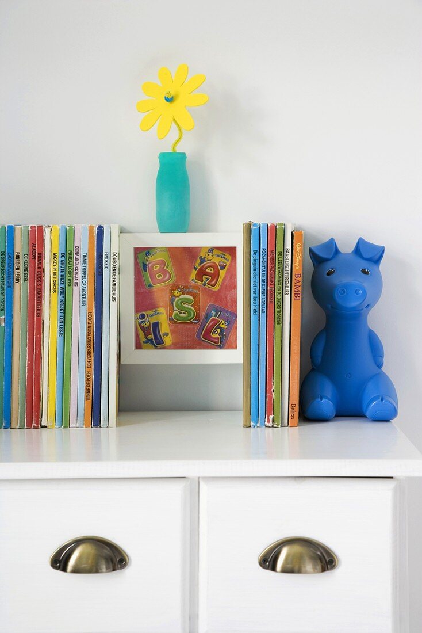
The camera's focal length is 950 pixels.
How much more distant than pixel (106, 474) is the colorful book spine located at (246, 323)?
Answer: It's 16.8 cm deeper.
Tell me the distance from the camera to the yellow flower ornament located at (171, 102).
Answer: It's roughly 119.5 cm from the lens.
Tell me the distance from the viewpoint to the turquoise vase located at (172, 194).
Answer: I'd say 119.1 cm.
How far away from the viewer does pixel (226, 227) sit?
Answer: It's 124.1 cm away.
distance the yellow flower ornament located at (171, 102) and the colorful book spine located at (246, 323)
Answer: The distance is about 29.8 cm.
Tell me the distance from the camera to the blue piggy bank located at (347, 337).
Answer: It's about 118.7 cm away.
